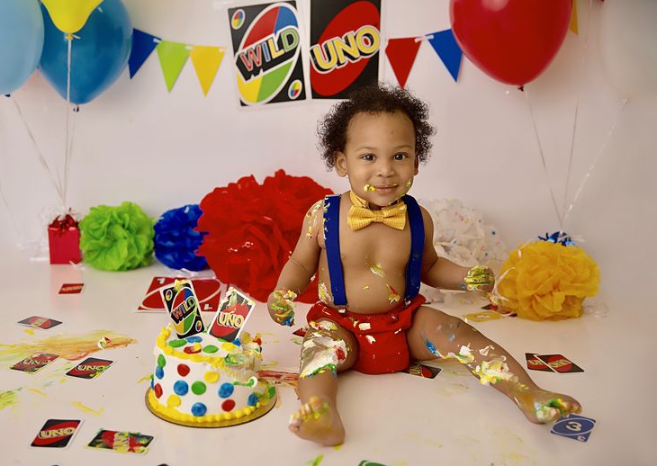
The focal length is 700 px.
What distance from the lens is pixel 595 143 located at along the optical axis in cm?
222

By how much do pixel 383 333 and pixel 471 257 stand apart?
23.9 inches

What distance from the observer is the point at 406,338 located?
61.6 inches

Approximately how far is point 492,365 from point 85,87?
1.47m

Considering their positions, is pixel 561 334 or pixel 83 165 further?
pixel 83 165

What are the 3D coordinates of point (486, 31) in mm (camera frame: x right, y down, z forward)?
(418, -534, 1848)

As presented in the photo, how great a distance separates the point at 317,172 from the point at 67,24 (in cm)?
90

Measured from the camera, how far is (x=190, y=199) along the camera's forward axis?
245 cm

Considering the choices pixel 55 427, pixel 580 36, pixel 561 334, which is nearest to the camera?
pixel 55 427

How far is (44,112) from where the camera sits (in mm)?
2387

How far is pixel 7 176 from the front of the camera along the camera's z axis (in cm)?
243

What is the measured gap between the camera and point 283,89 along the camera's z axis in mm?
2342

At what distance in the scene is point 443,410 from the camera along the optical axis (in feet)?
4.50

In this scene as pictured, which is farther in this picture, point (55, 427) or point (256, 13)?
point (256, 13)

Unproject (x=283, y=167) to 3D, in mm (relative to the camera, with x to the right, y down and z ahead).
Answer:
(-156, -224, 2402)

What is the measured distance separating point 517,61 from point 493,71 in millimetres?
83

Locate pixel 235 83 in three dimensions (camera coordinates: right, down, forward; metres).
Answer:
(-0.31, -0.50, 2.35)

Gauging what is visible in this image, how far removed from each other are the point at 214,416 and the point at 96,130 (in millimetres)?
1427

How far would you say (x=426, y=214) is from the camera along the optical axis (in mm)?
1595

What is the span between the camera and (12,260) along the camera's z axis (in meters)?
2.34

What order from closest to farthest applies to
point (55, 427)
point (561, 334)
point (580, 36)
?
1. point (55, 427)
2. point (561, 334)
3. point (580, 36)

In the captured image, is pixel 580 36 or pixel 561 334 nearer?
pixel 561 334

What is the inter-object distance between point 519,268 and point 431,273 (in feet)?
1.29
